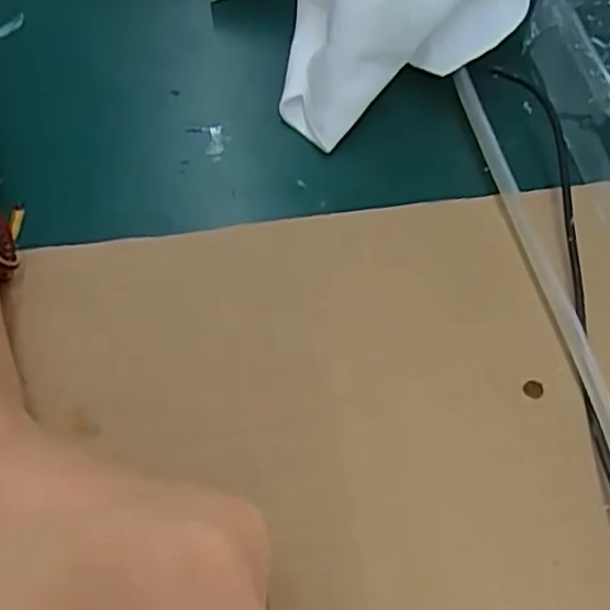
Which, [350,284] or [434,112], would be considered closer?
[350,284]

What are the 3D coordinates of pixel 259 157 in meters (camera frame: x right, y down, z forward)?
(-0.016, -0.053, 0.258)

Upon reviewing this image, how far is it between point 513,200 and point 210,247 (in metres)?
0.11

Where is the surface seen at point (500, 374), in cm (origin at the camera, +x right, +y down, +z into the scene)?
(5.9, 2.1, 21.9)

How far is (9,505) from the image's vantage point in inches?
5.45

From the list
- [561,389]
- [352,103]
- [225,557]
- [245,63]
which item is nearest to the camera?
[225,557]

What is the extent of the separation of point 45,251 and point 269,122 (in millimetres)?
91

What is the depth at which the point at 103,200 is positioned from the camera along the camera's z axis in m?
0.28

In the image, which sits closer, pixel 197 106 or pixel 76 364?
pixel 76 364

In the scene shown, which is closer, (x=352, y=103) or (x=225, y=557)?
(x=225, y=557)

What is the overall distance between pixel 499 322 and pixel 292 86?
117 millimetres

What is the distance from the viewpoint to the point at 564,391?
0.22 meters

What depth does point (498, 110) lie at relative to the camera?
27.0cm

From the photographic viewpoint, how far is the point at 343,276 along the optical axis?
232 millimetres

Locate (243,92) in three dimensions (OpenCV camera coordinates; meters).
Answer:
(-0.023, -0.080, 0.269)

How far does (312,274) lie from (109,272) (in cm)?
6.5

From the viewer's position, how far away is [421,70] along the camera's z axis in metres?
0.27

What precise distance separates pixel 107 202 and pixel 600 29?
8.52 inches

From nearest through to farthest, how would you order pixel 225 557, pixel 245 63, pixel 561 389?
1. pixel 225 557
2. pixel 561 389
3. pixel 245 63

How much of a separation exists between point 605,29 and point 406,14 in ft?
0.34

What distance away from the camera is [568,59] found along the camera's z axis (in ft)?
0.93

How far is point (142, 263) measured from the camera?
235 millimetres

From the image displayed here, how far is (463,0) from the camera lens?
260mm
